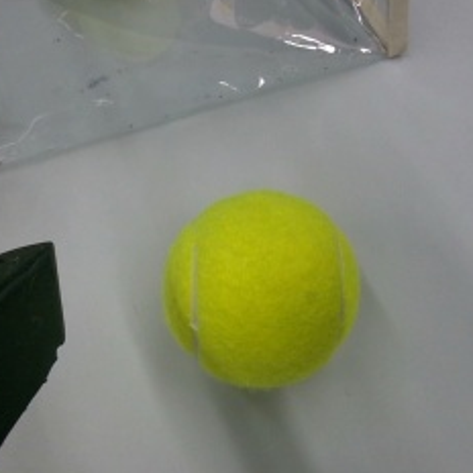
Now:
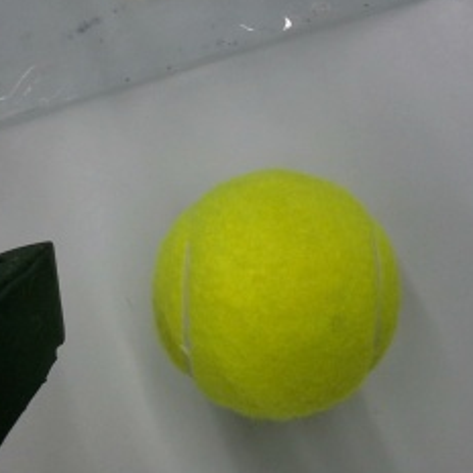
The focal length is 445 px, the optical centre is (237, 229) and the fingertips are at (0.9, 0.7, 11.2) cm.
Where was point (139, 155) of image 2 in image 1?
[142, 187]
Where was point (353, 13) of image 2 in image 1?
[316, 74]
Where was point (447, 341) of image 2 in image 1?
[404, 331]
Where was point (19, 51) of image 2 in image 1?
[39, 102]
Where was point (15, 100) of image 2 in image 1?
[37, 141]
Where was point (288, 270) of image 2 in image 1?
[273, 257]
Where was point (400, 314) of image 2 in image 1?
[359, 297]
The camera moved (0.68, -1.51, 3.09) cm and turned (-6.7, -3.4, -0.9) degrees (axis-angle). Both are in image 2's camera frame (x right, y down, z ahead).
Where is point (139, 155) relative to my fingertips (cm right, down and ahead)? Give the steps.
Match in image 1: (142, 187)
Lens distortion: small
Without the rotation = (142, 187) rotated by (6.7, 3.4, 0.9) degrees = (169, 133)
Shift in x = 169 - 139 = 30 px
Pixels from centre = 169 - 237 = -68 px
Depth = (focal length * move right - pixels from centre * move ahead) / shift = (445 * 0.68 - (-68) * 3.09) / 30 = (302.6 - (-210.12)) / 30 = 512.72 / 30 = 17.1 cm
Right of the camera = (x - centre x) * depth / focal length = (139 - 237) * 17.1 / 445 = -3.8 cm
Down from the camera = (y - centre y) * depth / focal length = (155 - 229) * 17.1 / 445 = -2.8 cm
Offset = (right, down, depth) - fingertips = (-3.8, -2.8, 17.1) - (0.9, 0.7, 11.2) = (-4.7, -3.5, 5.9) cm
Would closing now pinch that exact spot? no
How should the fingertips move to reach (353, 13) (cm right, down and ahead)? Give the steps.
Match in image 1: (316, 74)
Lens distortion: small
Without the rotation = (316, 74) rotated by (6.7, 3.4, 0.9) degrees = (351, 12)
Shift in x = 351 - 353 = -2 px, too small to triangulate
Depth: about 18.9 cm
Right of the camera = (x - centre x) * depth / focal length = (353 - 237) * 18.9 / 445 = 4.9 cm
Down from the camera = (y - centre y) * depth / focal length = (13 - 229) * 18.9 / 445 = -9.2 cm
Offset = (right, down, depth) - fingertips = (4.9, -9.2, 18.9) - (0.9, 0.7, 11.2) = (4.0, -9.9, 7.7) cm
Would closing now pinch that exact spot? no
